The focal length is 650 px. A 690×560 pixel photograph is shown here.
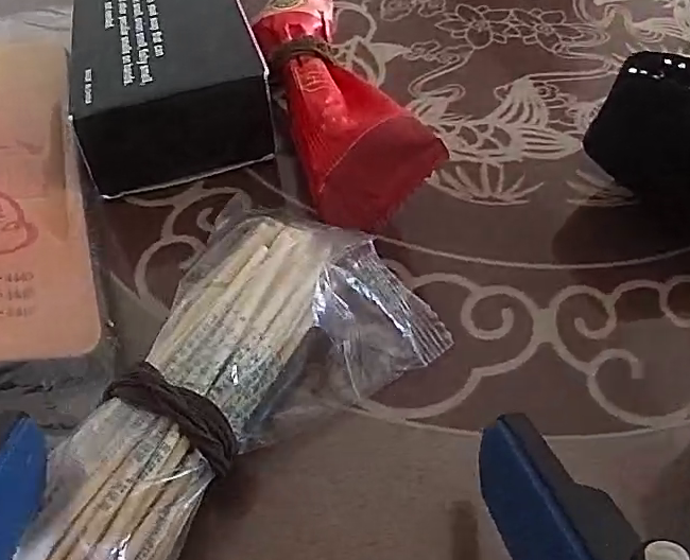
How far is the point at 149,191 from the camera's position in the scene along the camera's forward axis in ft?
0.646

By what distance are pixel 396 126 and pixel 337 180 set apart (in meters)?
0.021

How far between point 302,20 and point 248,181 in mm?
61

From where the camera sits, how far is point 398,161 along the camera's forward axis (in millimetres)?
169

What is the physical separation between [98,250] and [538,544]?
0.137 metres

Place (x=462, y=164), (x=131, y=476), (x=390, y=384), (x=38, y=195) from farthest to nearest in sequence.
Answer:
(x=462, y=164)
(x=38, y=195)
(x=390, y=384)
(x=131, y=476)

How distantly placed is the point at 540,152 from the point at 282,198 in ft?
0.278

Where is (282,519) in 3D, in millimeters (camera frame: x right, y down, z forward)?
(-13, 53, 136)

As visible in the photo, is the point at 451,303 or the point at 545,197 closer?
the point at 451,303

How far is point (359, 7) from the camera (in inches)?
10.26

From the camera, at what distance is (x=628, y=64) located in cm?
16.4

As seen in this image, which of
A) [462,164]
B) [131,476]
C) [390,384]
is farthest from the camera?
[462,164]

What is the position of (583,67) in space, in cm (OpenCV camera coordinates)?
(9.4, -8.0, 23.2)

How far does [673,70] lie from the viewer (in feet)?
0.537

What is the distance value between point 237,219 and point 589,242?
0.339ft

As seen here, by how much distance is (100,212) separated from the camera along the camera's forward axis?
0.187 meters

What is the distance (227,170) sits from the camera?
0.201 meters

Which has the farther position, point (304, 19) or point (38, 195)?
point (304, 19)

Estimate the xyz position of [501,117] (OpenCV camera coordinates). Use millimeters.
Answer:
(54, -54, 214)

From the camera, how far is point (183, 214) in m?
0.190

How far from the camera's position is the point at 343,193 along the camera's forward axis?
17.2 centimetres

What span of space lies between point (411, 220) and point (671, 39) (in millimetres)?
162

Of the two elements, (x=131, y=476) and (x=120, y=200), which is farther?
(x=120, y=200)
